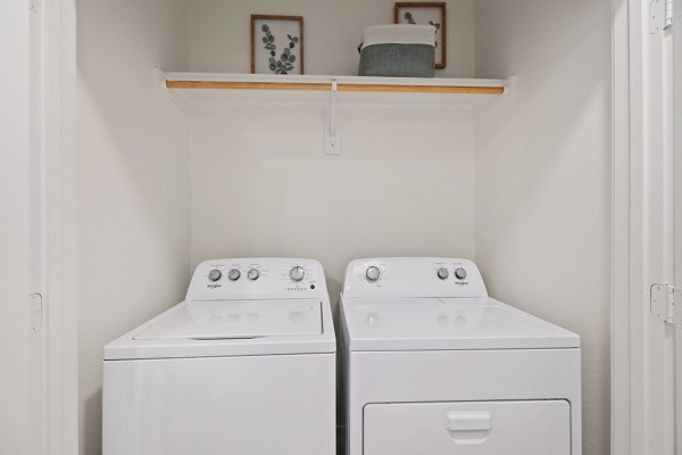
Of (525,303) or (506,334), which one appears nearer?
(506,334)

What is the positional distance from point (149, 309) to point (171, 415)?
1.75ft

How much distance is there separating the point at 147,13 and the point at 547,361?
1.77 m

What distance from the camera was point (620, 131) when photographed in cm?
91

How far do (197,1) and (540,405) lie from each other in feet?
7.15

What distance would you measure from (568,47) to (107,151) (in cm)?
149

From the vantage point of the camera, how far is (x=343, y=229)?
1792 mm

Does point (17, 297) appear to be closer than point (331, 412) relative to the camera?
Yes

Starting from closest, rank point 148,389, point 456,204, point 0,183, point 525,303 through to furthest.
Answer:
1. point 0,183
2. point 148,389
3. point 525,303
4. point 456,204

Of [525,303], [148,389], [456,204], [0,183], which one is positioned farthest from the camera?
[456,204]

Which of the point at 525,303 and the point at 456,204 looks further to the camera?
the point at 456,204

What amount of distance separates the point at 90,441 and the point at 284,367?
2.07ft

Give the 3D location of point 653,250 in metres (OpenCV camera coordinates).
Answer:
(0.74, 0.06, 0.84)

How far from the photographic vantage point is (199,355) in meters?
0.93

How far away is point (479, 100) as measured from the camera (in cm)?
167

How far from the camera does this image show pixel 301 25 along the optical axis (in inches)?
68.8

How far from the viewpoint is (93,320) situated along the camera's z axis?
3.32 ft

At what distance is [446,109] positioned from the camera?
5.84ft

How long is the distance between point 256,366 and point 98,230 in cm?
61

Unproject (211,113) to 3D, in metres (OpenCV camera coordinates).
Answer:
(-0.63, -0.56, 1.73)

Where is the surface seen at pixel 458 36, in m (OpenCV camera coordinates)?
(0.61, -0.98, 1.82)

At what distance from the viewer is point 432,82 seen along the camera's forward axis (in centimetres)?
147

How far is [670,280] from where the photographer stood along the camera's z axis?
81cm
